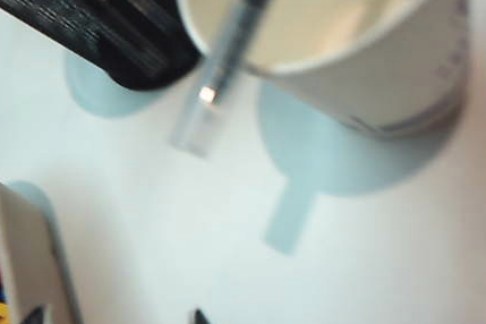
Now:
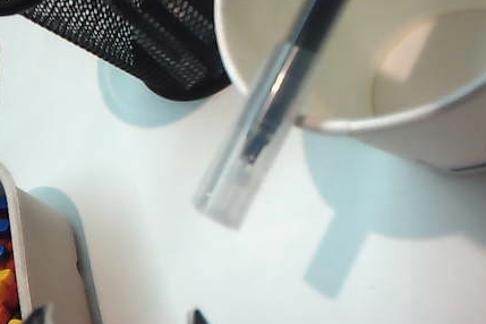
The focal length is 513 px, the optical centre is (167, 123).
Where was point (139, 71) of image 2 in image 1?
[104, 63]
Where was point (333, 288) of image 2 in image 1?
[288, 244]
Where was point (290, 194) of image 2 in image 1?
[247, 166]
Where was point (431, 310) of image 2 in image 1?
[371, 255]
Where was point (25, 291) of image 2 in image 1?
[4, 268]
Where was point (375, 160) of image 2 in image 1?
[320, 130]
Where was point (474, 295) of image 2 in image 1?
[407, 238]
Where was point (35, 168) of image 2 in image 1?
[5, 163]
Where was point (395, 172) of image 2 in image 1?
[337, 139]
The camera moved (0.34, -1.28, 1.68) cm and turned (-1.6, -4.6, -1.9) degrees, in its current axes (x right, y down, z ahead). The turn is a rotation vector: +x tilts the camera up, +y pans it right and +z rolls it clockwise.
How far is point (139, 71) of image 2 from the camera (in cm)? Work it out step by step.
Same point in image 1: (104, 63)
Lens distortion: small
With the camera's turn undone = (104, 63) rotated by (1.6, 4.6, 1.9) degrees = (148, 47)
Parallax in y = 47 - 71 = -24 px
Pixels from centre = 47 - 123 = -76 px
Depth = (focal length * move down - pixels from centre * move ahead) / parallax = (513 * (-1.28) - (-76) * 1.68) / (-24) = (-656.64 - (-127.68)) / (-24) = -528.96 / (-24) = 22.0 cm
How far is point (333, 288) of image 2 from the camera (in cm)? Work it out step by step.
Same point in image 1: (288, 244)
Lens distortion: small
With the camera's turn undone = (288, 244) rotated by (1.6, 4.6, 1.9) degrees = (328, 236)
Parallax in y = 236 - 288 = -52 px
Pixels from centre = 236 - 123 = 113 px
Depth = (focal length * move down - pixels from centre * move ahead) / parallax = (513 * (-1.28) - 113 * 1.68) / (-52) = (-656.64 - 189.84) / (-52) = -846.48 / (-52) = 16.3 cm
